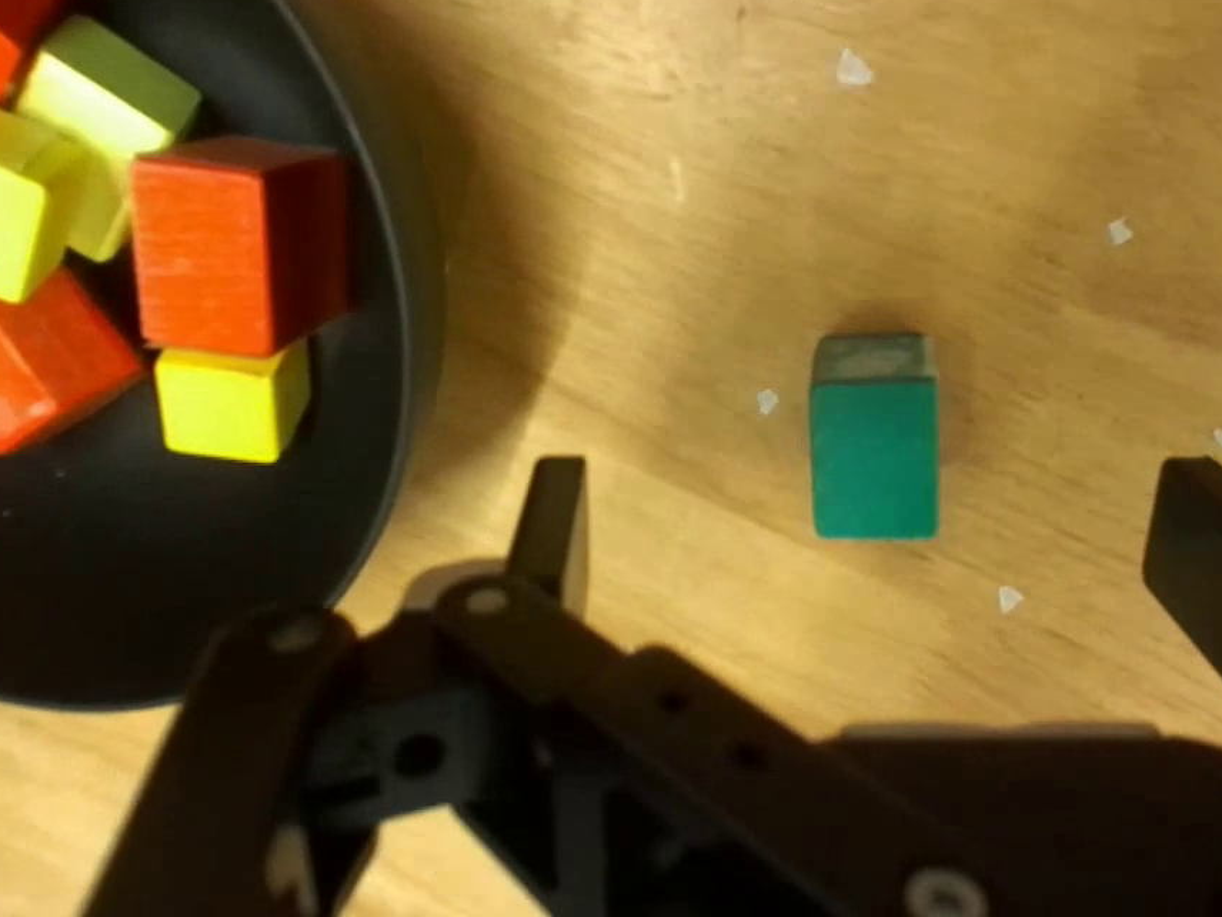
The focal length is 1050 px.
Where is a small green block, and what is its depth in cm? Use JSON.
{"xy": [874, 452], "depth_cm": 20.0}
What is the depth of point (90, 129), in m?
0.205
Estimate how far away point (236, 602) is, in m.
0.224
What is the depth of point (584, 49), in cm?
21.7
